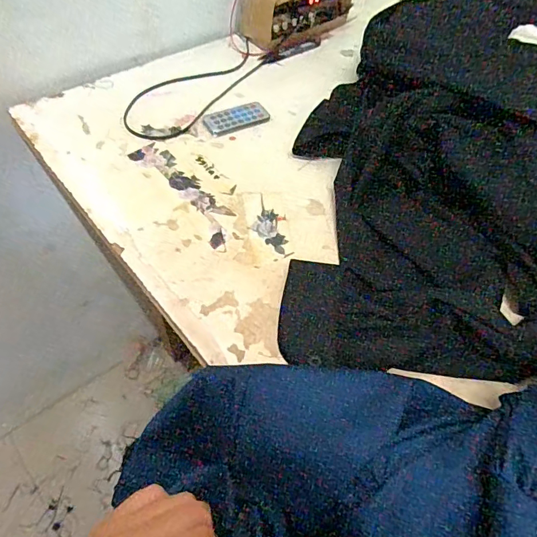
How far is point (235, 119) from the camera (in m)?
0.60
